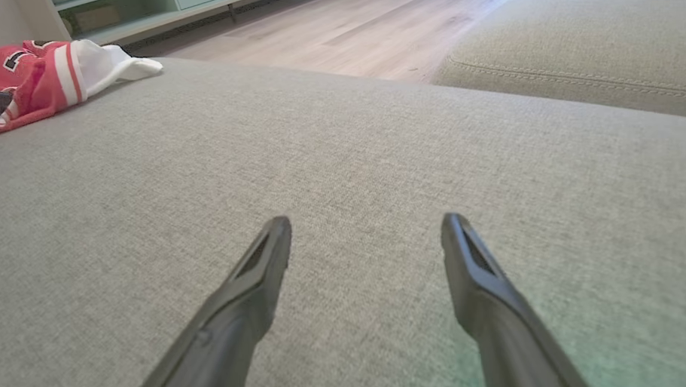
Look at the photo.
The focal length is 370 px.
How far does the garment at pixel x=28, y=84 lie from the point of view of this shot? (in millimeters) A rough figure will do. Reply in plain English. Along the camera's viewing axis, the garment at pixel x=28, y=84 is 306 millimetres out.
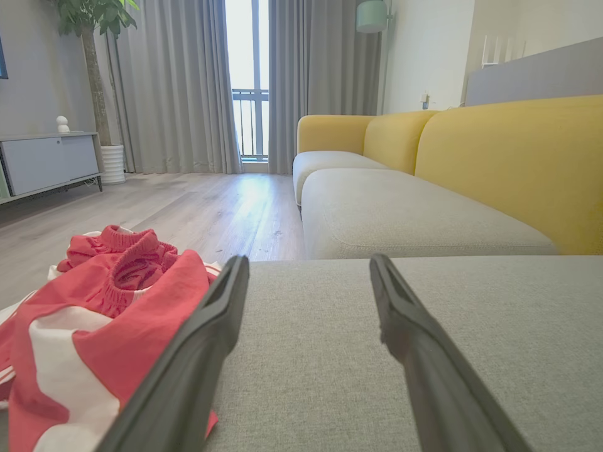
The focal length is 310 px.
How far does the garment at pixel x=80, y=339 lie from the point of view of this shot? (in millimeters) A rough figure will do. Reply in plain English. Along the camera's viewing axis, the garment at pixel x=80, y=339 is 193 millimetres out.
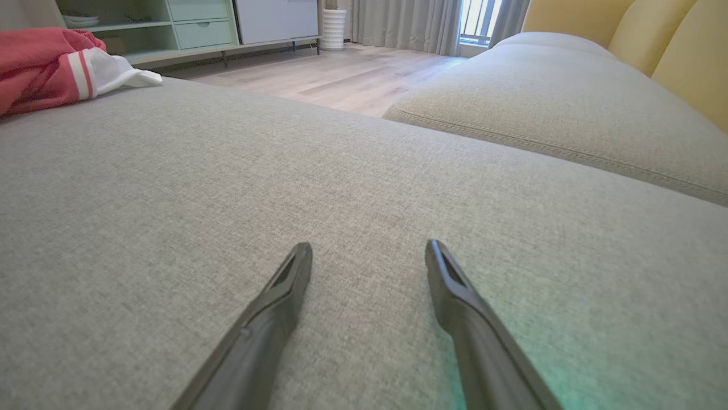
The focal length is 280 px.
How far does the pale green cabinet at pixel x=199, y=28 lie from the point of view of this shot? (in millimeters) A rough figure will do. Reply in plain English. Along the camera's viewing axis, the pale green cabinet at pixel x=199, y=28 is 1757 millimetres out.
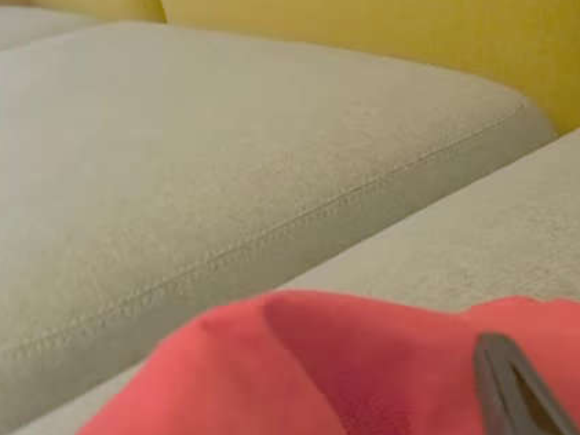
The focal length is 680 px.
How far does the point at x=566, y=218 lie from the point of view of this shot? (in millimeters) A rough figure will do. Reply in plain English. Along the camera's viewing axis, the point at x=566, y=218 is 323 millimetres out.
